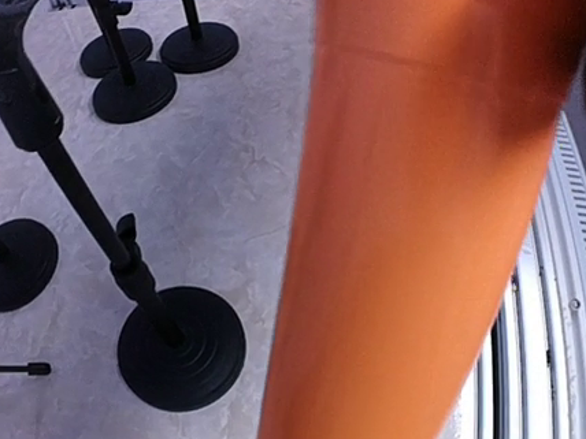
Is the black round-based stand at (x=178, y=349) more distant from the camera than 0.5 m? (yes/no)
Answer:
no
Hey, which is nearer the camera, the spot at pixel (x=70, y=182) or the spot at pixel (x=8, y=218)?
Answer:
spot at pixel (x=70, y=182)
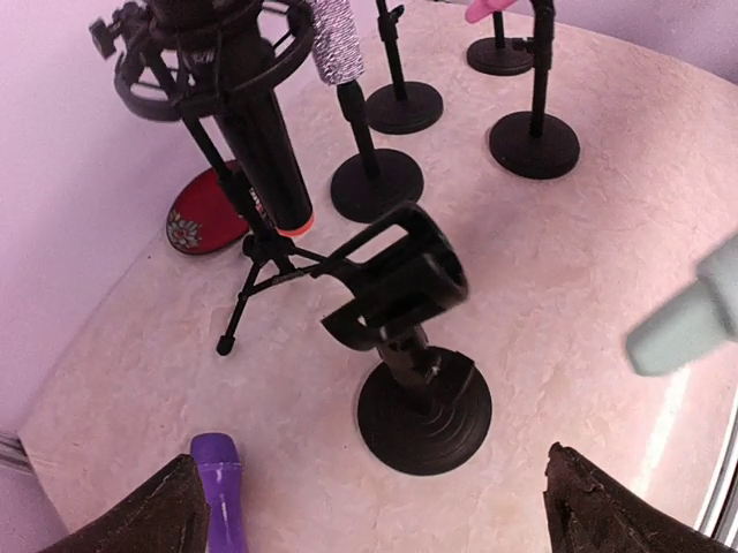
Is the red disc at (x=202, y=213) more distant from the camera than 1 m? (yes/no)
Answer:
no
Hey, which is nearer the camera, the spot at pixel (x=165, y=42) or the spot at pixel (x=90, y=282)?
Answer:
spot at pixel (x=165, y=42)
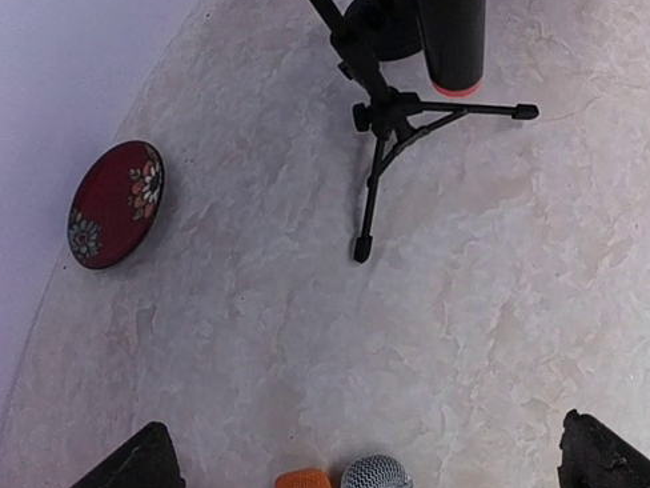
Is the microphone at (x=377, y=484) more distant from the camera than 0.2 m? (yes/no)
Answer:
yes
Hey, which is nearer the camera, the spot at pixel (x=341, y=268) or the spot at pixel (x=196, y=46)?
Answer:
spot at pixel (x=341, y=268)
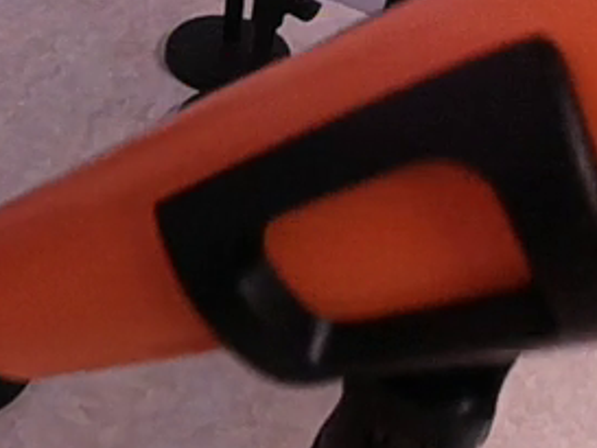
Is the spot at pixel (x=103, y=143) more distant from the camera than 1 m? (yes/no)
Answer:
no
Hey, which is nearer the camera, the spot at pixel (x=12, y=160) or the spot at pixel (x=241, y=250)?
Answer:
spot at pixel (x=241, y=250)
